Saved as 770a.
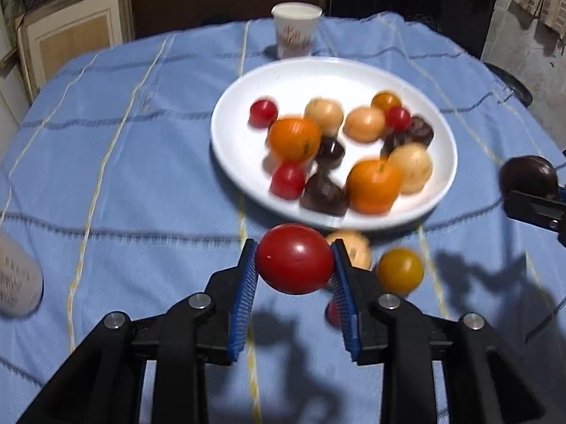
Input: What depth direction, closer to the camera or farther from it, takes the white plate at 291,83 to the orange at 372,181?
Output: Closer.
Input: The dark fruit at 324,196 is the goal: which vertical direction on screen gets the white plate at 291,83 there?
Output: Down.
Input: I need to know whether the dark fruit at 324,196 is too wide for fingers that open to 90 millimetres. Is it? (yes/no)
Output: No.
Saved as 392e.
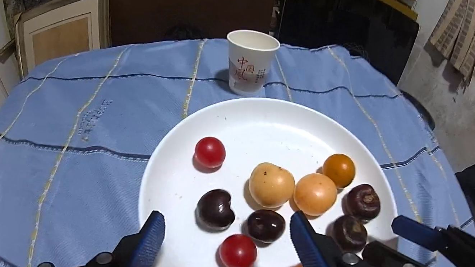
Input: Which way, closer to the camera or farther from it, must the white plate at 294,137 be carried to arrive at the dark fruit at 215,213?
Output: Closer.
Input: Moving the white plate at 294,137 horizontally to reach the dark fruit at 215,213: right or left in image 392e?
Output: Left.
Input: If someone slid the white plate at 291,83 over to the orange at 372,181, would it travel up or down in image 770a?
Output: Down.
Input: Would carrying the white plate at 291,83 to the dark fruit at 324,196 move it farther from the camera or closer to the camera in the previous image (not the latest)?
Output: Closer.
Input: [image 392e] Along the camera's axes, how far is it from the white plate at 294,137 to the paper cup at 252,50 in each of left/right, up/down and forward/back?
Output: Left: 51 millimetres; up: 109 millimetres; back: 11 millimetres.
